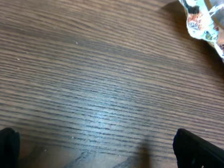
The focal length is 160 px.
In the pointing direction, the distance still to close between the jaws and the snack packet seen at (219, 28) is 92 millimetres.
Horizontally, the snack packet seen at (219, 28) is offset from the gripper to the right.
